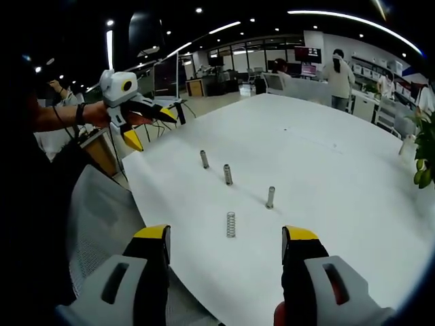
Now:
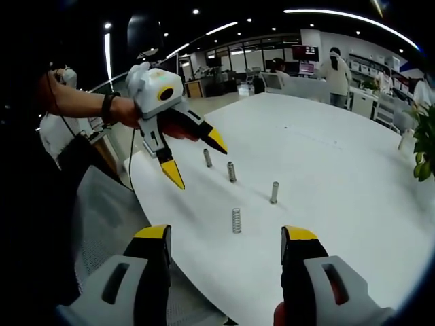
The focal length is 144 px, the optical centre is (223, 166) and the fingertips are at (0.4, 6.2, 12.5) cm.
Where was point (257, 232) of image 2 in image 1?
[253, 236]
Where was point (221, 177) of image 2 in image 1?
[217, 179]
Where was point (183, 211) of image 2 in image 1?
[179, 212]
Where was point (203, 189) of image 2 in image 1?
[199, 191]
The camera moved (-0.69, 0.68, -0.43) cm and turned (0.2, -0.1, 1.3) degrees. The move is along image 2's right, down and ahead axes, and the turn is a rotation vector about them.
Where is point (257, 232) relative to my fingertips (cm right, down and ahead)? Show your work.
Same point in image 1: (253, 236)
Lens distortion: small
Without the rotation = (253, 236) rotated by (-0.2, 0.1, -1.3) degrees = (255, 236)
Shift in y = 236 - 232 = 4 px, too small to triangulate
Depth by eye ≈ 24.5 cm
Right of the camera ≈ 6.5 cm
Down from the camera ≈ 12.5 cm
Offset = (right, down, depth) - fingertips = (6.5, 12.5, 24.5) - (0.4, 6.2, 12.5) = (6.1, 6.3, 12.0) cm
Would closing now pinch that exact spot? no
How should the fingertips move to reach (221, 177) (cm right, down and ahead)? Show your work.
Same point in image 1: (217, 179)
Lens distortion: small
Without the rotation = (217, 179) rotated by (-0.2, 0.1, -1.3) degrees = (218, 180)
Shift in x = 218 - 221 = -3 px, too small to triangulate
Depth by eye ≈ 38.2 cm
Right of the camera ≈ -0.5 cm
Down from the camera ≈ 3.1 cm
Offset = (right, down, depth) - fingertips = (-0.5, 3.1, 38.2) - (0.4, 6.2, 12.5) = (-0.9, -3.1, 25.7) cm
Would closing now pinch that exact spot? no
